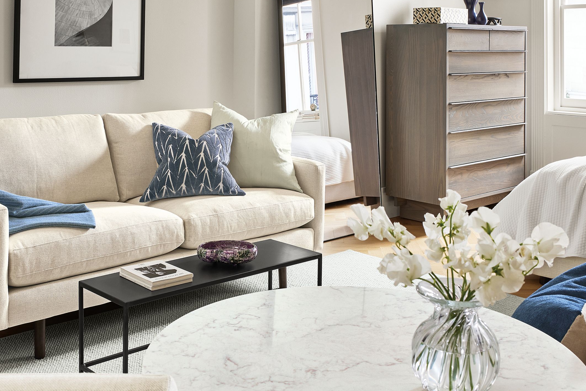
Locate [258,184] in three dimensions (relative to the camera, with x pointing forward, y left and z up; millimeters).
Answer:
(3759, 194, 61)

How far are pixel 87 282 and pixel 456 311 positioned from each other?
1611 millimetres

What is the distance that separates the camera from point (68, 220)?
9.11 ft

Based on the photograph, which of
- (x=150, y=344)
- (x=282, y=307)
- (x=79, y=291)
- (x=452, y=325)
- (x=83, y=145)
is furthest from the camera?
(x=83, y=145)

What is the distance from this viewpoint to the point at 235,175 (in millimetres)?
3765

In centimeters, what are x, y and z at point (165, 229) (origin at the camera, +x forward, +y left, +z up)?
(305, 58, -15)

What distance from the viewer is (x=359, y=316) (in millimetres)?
1707

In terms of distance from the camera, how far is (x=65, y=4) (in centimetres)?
362

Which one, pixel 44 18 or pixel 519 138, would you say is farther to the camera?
pixel 519 138

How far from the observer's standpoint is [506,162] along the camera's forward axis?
5.38 meters

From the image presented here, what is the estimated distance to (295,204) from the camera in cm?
359

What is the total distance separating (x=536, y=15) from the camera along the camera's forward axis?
5606 millimetres

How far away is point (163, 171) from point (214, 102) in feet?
2.40

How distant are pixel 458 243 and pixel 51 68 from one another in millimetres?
2987

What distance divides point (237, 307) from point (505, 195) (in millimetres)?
4147

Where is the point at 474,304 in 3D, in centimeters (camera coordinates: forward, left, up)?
(118, -31, -19)

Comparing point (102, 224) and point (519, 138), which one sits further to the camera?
point (519, 138)

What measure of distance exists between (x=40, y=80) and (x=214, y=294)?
58.3 inches

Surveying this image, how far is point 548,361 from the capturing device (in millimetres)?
1416

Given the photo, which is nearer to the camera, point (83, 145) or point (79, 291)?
point (79, 291)

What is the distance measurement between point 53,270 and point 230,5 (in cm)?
244

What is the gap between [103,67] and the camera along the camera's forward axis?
382cm

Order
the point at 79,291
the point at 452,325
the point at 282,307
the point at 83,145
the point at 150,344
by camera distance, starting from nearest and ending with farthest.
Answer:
the point at 452,325
the point at 150,344
the point at 282,307
the point at 79,291
the point at 83,145
